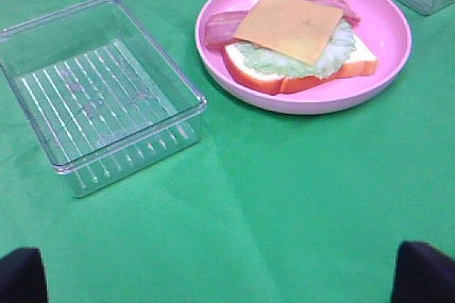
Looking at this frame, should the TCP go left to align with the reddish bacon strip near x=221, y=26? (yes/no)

no

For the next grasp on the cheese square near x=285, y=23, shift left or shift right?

right

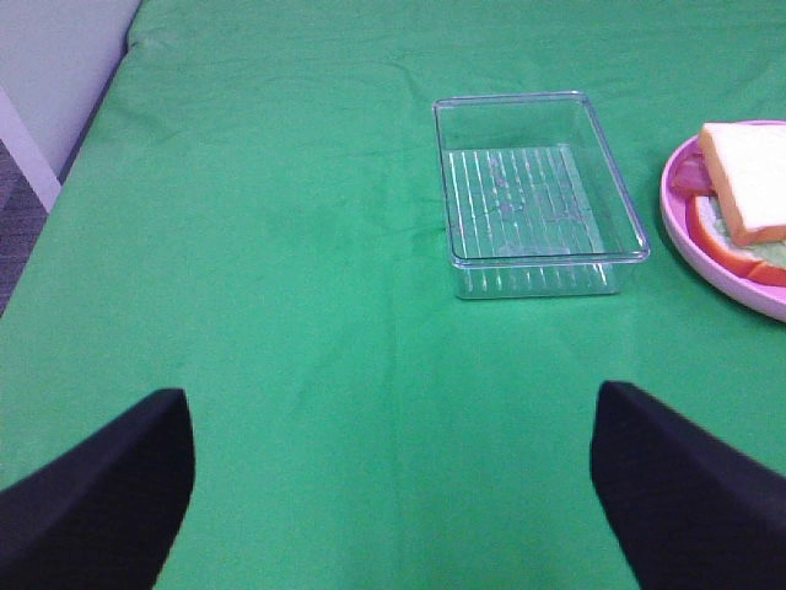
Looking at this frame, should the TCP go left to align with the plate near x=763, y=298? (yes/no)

no

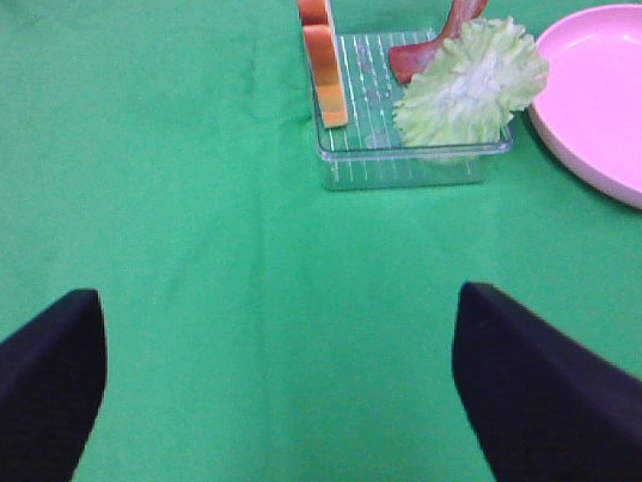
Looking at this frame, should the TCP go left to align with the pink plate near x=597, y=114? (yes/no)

no

